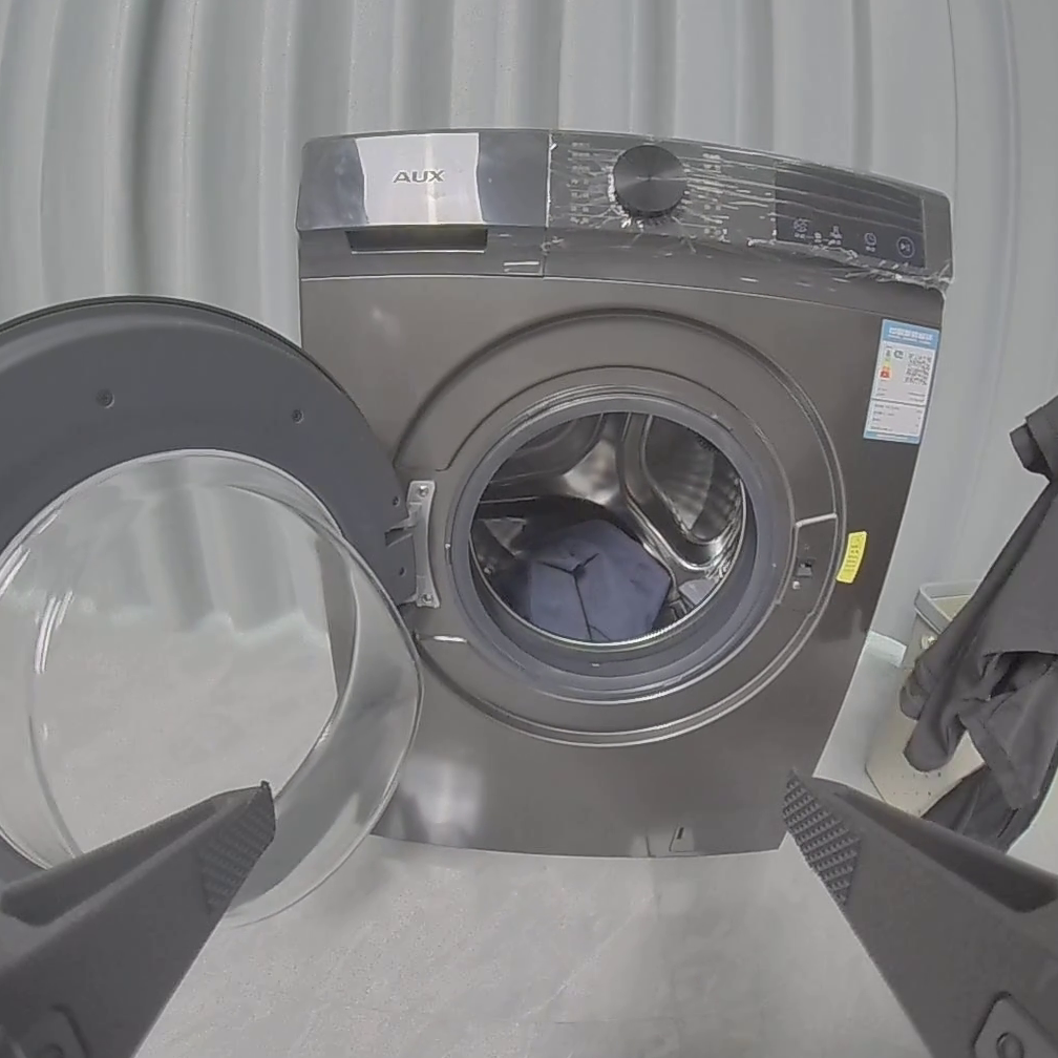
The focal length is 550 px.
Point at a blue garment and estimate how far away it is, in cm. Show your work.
Pixel: (584, 583)
Endpoints: (526, 556), (661, 609)
Size in the image = sqrt((661 - 526)^2 + (609 - 556)^2) = 145 px
True size ≈ 20.1 cm
Distance = focal length * true size / size in the image = 550 * 20.1 / 145 = 76.2 cm
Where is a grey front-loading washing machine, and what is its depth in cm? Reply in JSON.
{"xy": [681, 347], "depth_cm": 44.6}
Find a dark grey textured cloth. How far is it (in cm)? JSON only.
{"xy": [961, 689], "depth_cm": 39.0}
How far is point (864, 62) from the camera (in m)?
0.72
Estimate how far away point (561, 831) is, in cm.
65.9
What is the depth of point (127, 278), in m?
0.88
